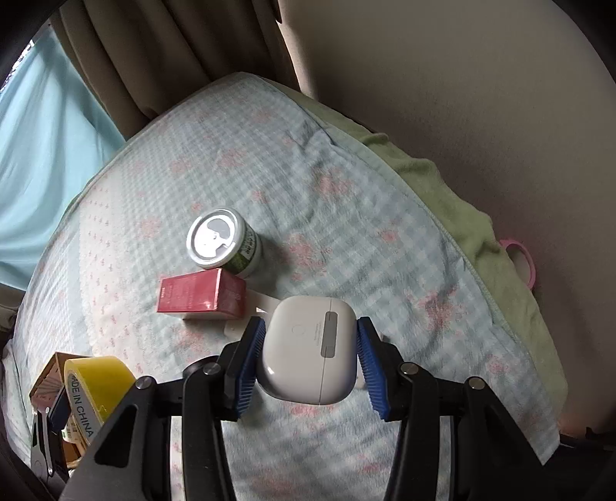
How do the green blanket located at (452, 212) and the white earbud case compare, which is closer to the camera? white earbud case
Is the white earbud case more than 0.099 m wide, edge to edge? no
